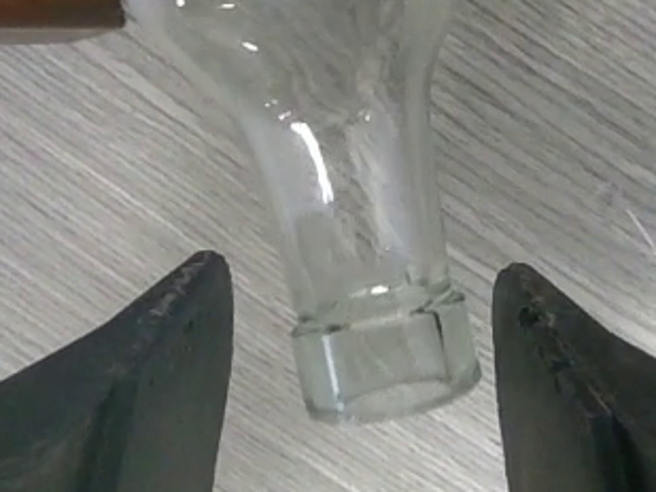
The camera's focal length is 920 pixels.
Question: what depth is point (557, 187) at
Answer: Approx. 20.9 centimeters.

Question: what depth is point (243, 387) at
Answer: Approx. 23.6 centimeters.

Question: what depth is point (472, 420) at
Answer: Approx. 22.7 centimeters.

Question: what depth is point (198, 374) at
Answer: Approx. 12.0 centimeters.

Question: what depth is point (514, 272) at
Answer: Approx. 14.0 centimeters.

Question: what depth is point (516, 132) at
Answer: Approx. 20.7 centimeters.

